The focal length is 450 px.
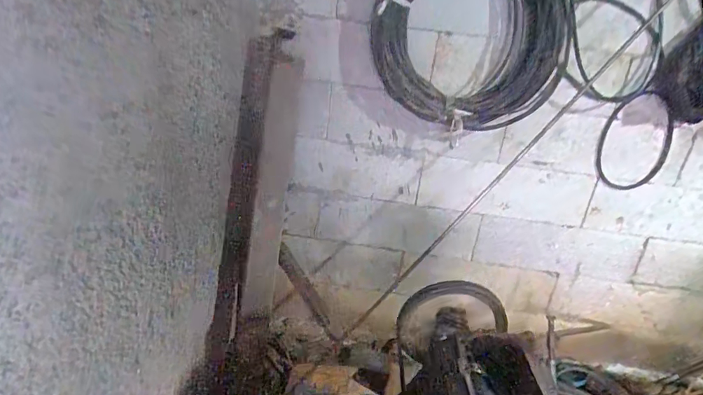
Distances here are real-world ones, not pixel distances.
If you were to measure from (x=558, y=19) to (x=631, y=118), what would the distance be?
0.401 metres

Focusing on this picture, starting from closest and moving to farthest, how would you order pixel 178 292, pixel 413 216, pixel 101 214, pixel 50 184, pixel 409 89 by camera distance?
1. pixel 50 184
2. pixel 101 214
3. pixel 178 292
4. pixel 409 89
5. pixel 413 216

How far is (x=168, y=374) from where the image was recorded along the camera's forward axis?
4.069 ft

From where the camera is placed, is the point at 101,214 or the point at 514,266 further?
the point at 514,266

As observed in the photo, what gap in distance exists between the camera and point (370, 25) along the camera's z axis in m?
1.181

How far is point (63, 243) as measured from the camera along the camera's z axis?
0.754m

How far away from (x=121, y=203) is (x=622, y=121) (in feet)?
4.628

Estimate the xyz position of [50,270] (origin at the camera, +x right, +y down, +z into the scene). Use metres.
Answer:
(-0.490, 0.119, 0.732)

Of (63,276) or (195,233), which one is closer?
(63,276)

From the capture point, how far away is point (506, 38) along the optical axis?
1267 mm

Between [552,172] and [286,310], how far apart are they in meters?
1.124

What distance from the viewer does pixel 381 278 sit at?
1715mm

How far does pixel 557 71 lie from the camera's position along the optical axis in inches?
49.84

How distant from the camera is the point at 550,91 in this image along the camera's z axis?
50.72 inches

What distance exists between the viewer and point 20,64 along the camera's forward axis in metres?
0.637

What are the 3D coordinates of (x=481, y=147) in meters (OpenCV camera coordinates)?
(0.411, -0.158, 1.416)

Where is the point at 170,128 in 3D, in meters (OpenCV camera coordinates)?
(-0.424, -0.162, 1.052)

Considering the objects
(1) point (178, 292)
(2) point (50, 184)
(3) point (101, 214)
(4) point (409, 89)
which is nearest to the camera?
(2) point (50, 184)

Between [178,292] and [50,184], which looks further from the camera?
[178,292]

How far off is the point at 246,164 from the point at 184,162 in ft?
0.882

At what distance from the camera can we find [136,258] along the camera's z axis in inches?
38.77

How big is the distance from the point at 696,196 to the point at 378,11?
1.221 metres

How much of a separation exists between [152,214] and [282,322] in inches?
36.70
